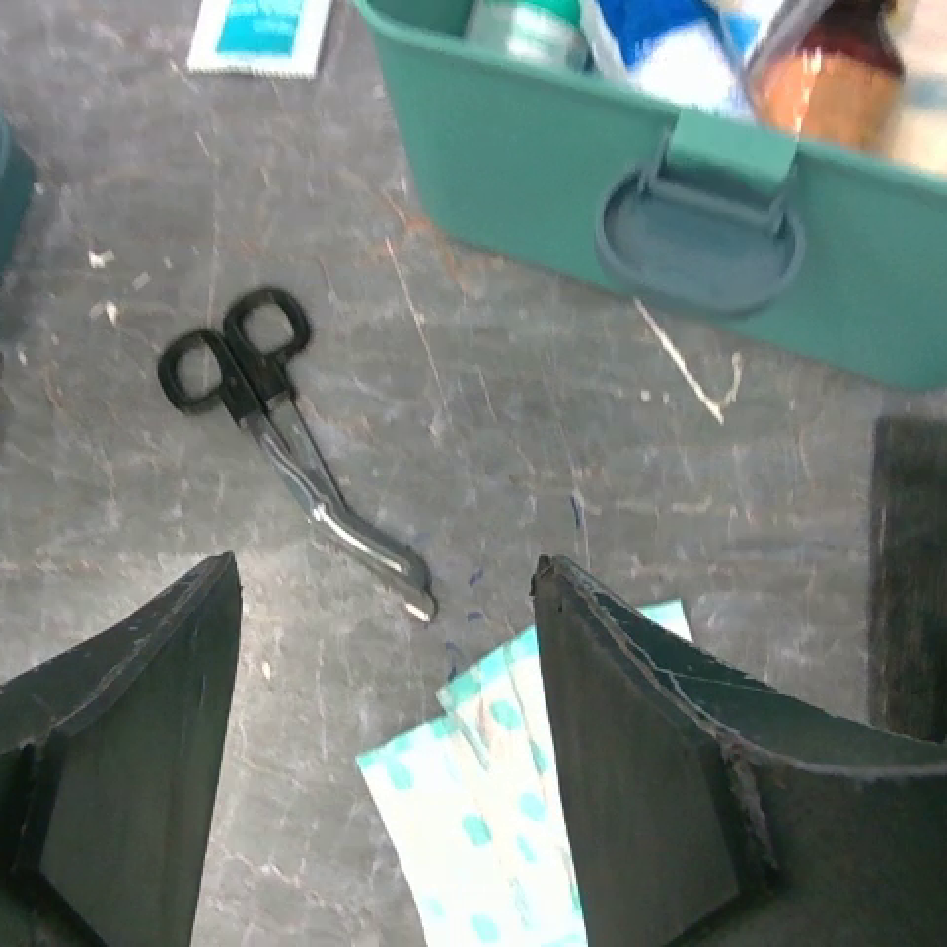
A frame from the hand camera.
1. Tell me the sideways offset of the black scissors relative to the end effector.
left 5.2 centimetres
